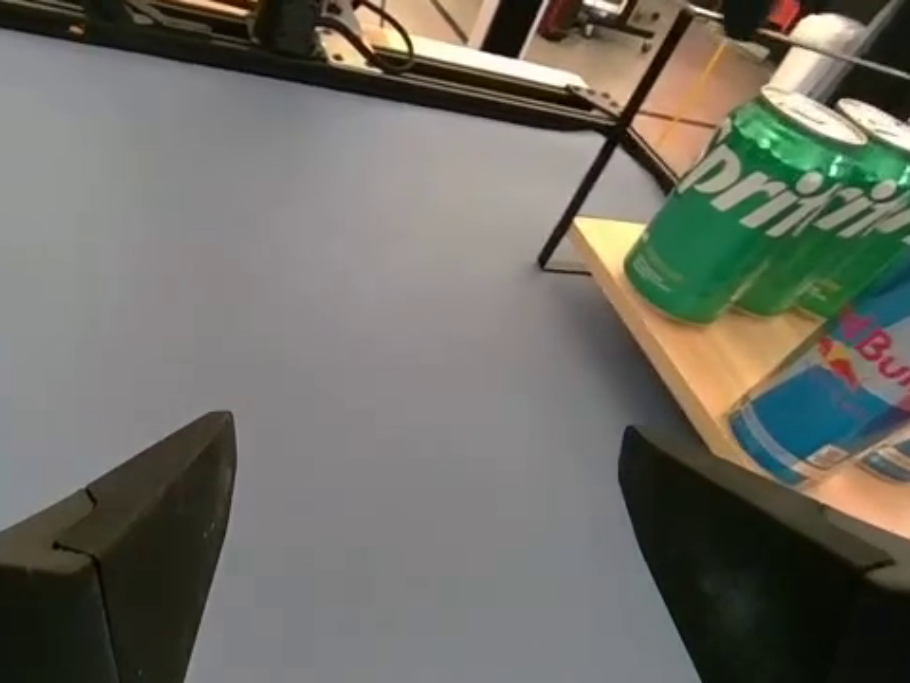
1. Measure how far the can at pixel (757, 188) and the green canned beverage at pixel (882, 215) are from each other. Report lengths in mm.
82
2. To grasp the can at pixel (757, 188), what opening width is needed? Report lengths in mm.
56
